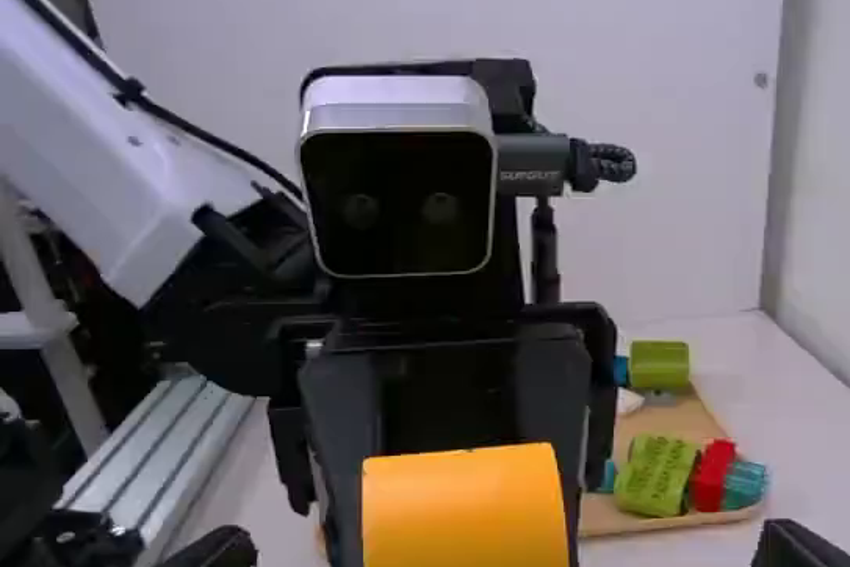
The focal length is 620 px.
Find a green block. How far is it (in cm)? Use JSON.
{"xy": [659, 362], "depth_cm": 66.5}
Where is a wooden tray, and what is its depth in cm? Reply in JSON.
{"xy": [686, 418], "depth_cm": 63.6}
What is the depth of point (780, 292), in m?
0.862
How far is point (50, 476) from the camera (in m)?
0.363
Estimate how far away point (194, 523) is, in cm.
55.2
